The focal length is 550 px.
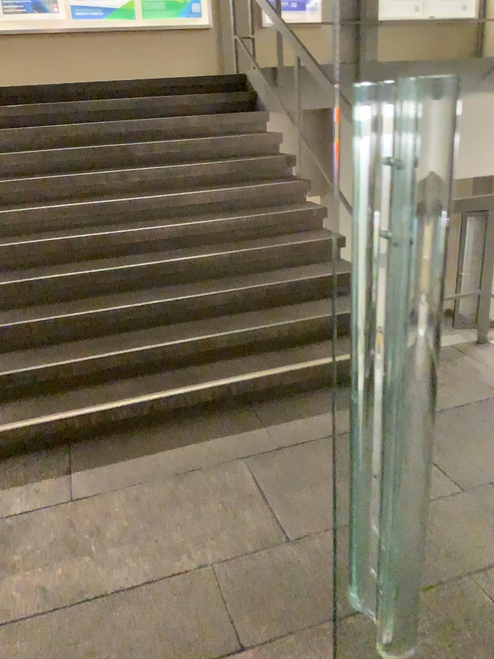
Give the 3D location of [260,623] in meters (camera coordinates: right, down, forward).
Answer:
(0.04, 0.94, 1.71)

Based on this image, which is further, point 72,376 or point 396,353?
point 72,376

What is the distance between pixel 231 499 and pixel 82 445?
87cm

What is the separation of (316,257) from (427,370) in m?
2.80

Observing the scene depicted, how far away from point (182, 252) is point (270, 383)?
3.77ft

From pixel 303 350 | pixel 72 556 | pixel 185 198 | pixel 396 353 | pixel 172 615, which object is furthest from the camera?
pixel 185 198

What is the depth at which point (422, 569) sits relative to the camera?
73.9 inches

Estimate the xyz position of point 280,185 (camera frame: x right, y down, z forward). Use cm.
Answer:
(27, -107, 428)

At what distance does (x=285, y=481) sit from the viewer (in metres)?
2.37

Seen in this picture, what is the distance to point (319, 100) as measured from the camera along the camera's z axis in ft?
14.1

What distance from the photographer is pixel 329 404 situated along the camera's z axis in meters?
2.92

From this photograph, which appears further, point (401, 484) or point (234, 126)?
point (234, 126)

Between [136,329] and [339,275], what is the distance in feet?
4.46

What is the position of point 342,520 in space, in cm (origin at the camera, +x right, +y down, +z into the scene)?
(36, 73, 202)

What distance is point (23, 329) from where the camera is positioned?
3.12 m

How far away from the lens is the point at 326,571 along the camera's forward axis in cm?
193

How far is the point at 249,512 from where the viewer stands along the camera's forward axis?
7.22 feet

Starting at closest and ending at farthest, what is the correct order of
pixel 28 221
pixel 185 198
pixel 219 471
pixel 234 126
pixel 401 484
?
pixel 401 484 → pixel 219 471 → pixel 28 221 → pixel 185 198 → pixel 234 126

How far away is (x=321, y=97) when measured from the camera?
4.26m

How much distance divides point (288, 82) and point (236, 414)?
9.45 ft

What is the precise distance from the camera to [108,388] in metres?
2.91

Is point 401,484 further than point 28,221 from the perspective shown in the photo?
No

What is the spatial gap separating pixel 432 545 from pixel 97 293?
7.60ft
